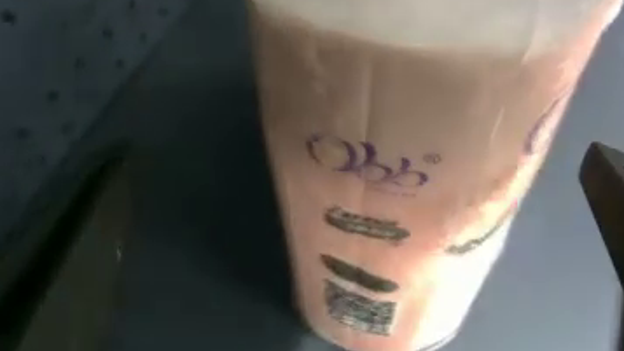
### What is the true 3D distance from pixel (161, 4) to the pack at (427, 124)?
29.2 cm.

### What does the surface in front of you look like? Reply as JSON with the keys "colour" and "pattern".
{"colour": "dark grey", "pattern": "plain"}

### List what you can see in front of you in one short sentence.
I can see a pale pinkish pack with purple lettering, a dark grey surface, a dotted area in the top left corner, and dark gripper fingers at the edges.

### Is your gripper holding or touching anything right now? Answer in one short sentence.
No, the gripper's fingers are open on either side of the pack and don't appear to be touching it.

